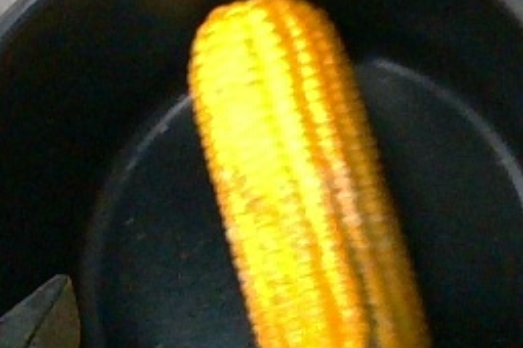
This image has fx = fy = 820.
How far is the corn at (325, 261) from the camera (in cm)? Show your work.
Physical size ≈ 4.7 cm
Edges: (240, 285), (402, 240)
Apparent size = √((402 - 240)² + (285 - 240)²) = 168 px
Distance = focal length · physical size / apparent size = 820 · 4.7 / 168 = 22.9 cm
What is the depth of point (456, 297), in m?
0.250
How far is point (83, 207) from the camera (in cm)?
27.3
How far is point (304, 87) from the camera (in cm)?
23.2
